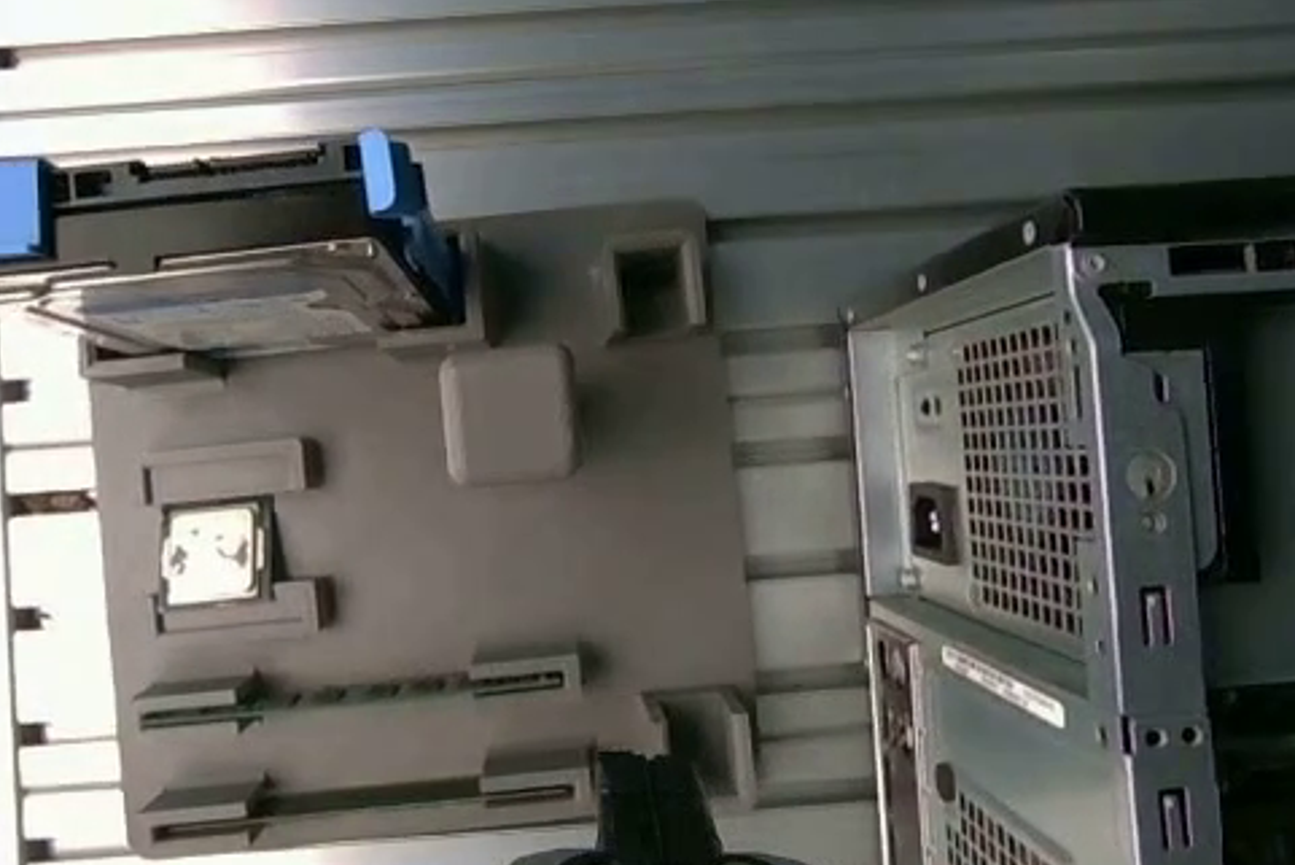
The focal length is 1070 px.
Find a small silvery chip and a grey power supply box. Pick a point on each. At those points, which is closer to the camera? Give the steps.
Small silvery chip: pixel (214, 545), depth ~ 35.6 cm
Grey power supply box: pixel (1148, 410), depth ~ 20.4 cm
Compare the depths: 20.4 < 35.6
Closer: grey power supply box
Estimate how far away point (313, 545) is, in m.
0.365
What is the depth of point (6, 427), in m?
0.373
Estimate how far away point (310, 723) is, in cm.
36.4
